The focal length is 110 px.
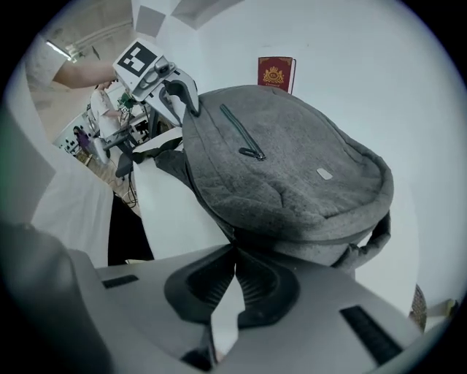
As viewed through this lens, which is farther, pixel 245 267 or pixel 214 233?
pixel 214 233

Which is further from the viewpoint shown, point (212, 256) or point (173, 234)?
point (173, 234)

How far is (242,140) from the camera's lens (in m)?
0.176

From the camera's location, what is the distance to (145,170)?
0.679 feet

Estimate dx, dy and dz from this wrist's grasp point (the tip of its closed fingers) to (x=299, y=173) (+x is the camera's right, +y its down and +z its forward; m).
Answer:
(0.095, -0.073, 0.031)

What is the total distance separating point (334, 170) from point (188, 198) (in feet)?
0.734

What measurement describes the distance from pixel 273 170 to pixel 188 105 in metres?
0.231

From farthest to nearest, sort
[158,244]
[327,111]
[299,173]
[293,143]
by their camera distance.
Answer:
1. [327,111]
2. [293,143]
3. [299,173]
4. [158,244]

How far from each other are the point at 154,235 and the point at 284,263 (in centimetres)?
15.1

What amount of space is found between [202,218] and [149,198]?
0.355 ft

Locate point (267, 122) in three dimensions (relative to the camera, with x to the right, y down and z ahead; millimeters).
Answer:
(60, -119, 180)

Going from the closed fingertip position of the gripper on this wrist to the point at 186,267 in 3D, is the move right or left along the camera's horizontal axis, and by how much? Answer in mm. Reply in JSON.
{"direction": "left", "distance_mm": 21}

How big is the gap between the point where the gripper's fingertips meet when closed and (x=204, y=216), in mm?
47

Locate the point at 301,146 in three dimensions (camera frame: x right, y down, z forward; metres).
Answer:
(0.112, -0.069, 0.161)

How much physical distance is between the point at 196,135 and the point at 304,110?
22.8cm

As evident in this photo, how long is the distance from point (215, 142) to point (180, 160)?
8.0cm

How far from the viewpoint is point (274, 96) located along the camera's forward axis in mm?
193

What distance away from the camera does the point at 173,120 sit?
196 millimetres

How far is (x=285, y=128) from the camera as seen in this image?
175 mm

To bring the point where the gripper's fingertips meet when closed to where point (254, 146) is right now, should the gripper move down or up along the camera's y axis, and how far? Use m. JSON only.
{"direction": "up", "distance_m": 0.120}

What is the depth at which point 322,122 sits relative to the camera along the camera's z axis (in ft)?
0.559

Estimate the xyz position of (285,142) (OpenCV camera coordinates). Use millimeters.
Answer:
(83, -76, 166)

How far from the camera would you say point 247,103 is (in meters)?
0.197

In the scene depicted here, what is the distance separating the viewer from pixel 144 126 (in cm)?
202.1

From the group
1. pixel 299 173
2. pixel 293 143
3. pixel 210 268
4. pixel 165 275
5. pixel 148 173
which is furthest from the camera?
pixel 148 173

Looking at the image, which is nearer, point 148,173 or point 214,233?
point 214,233

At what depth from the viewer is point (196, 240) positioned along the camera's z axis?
0.117 meters
